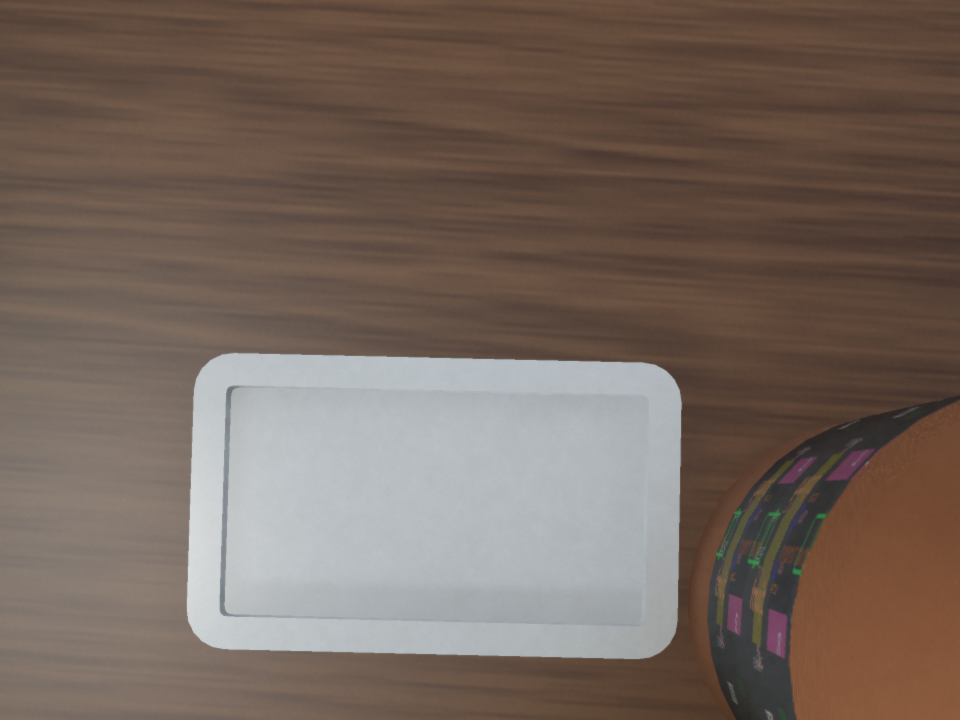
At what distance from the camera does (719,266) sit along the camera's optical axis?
0.452m

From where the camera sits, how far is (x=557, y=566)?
0.445 meters

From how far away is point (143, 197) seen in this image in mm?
453

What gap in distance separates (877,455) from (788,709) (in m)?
0.038

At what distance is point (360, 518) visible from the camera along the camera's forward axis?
17.54 inches

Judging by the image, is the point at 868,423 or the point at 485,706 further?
the point at 485,706

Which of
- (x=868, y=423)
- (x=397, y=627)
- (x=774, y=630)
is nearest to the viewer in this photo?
(x=774, y=630)

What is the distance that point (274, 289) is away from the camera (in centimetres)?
45.2

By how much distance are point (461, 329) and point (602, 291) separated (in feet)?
0.099

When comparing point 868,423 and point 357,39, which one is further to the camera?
point 357,39

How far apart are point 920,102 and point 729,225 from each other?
4.7 centimetres

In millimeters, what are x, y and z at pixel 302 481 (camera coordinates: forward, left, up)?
(446, 36, -25)

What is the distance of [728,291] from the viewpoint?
45.1cm

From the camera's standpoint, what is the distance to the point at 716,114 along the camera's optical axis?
454mm

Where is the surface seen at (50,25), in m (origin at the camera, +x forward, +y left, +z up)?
(0.456, 0.090, 0.070)

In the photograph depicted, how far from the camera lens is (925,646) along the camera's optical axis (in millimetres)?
245

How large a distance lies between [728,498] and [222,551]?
0.102 m
